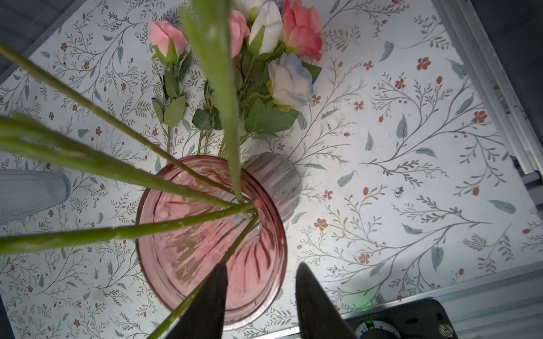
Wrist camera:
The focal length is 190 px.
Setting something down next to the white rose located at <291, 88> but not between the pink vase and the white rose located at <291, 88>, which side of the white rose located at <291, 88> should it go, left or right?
right
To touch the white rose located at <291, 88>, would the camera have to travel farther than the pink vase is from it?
yes
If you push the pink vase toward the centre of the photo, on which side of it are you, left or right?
left
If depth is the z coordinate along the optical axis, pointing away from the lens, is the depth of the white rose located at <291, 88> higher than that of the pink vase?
yes
